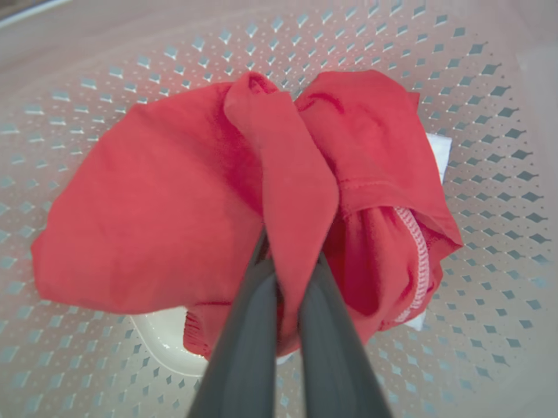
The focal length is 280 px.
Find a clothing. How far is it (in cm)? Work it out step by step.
Position in the image: (168, 215)
Endpoints: (31, 250), (442, 186)
Size in pixels = sqrt((442 - 31)**2 + (250 - 186)**2) = 416 px
Actual size ~ 23.4 cm
Distance = focal length * actual size / size in pixels = 280 * 23.4 / 416 = 15.8 cm
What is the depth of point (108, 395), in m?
0.159
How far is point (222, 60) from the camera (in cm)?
15.2
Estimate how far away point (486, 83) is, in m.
0.155
